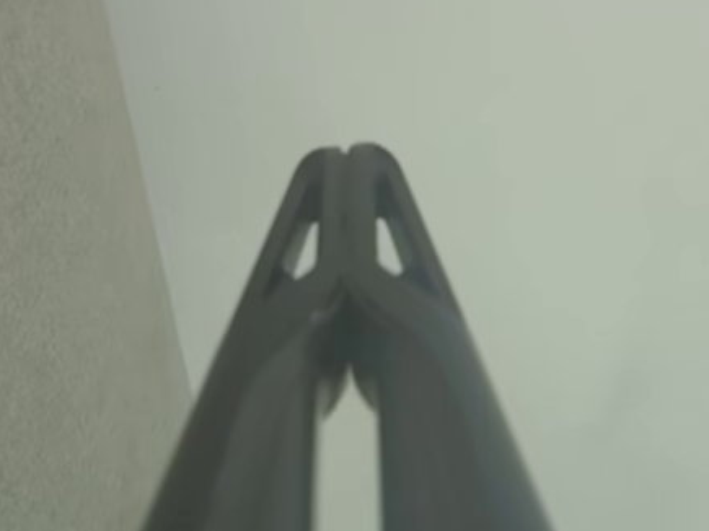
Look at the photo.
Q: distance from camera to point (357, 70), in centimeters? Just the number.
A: 64.5
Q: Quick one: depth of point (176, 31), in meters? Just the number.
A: 0.642
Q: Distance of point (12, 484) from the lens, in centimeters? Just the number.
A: 29.8
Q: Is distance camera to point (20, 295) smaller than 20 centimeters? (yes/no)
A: No.
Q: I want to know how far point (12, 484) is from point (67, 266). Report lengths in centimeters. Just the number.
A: 8.3
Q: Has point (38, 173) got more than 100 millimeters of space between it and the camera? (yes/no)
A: Yes.
